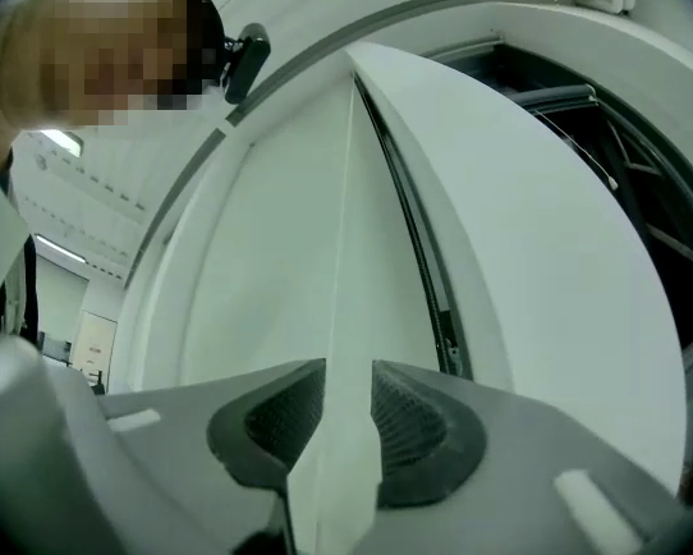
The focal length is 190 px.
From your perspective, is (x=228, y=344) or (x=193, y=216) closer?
(x=228, y=344)

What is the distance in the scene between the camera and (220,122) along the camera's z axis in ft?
2.799

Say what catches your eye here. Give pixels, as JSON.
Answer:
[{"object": "white vertical strip", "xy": [340, 485]}]

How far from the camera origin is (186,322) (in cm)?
52.2

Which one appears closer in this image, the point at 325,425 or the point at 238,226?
the point at 325,425

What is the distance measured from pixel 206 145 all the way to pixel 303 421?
1.630m

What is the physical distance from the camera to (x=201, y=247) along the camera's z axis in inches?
24.76

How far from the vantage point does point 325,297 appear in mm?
253

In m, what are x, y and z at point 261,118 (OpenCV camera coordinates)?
(-0.479, -0.874, 0.826)

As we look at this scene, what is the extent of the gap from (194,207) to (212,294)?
43.5cm

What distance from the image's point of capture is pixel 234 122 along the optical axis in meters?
0.905

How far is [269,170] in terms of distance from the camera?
0.565m

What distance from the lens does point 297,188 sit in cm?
40.0

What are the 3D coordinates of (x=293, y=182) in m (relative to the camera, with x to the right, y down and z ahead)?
(-0.130, -0.230, 0.428)

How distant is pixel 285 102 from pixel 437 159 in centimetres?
112.2

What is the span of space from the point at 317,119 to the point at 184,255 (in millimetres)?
667

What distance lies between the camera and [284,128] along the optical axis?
72.1cm

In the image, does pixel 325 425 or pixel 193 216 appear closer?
pixel 325 425
